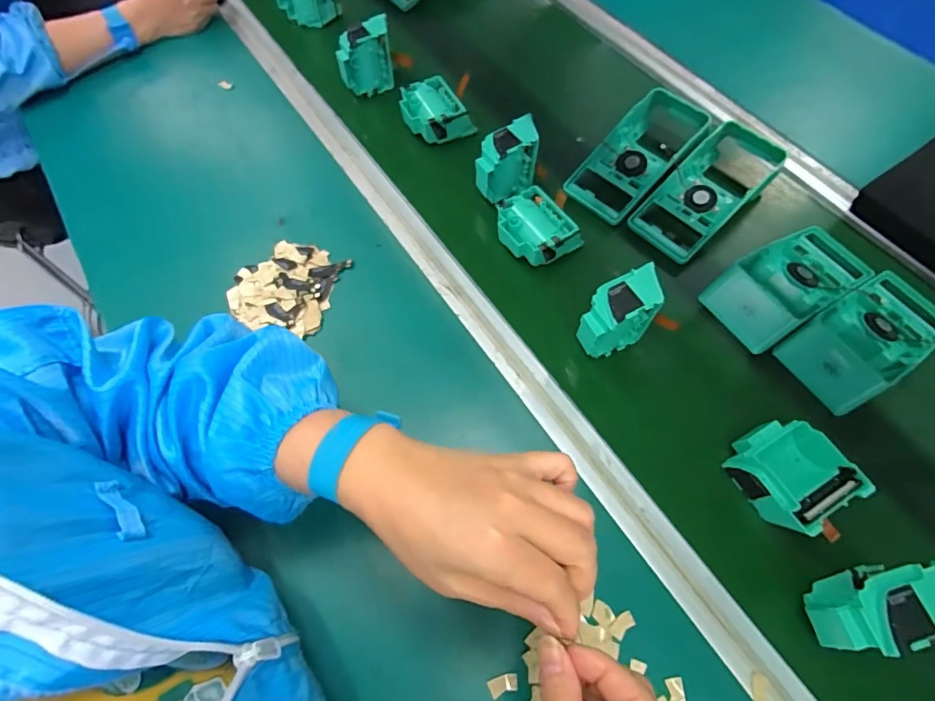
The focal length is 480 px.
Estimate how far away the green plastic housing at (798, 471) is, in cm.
40.6
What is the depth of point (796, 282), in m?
0.457
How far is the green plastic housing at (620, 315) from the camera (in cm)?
45.0
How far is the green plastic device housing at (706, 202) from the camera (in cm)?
53.9
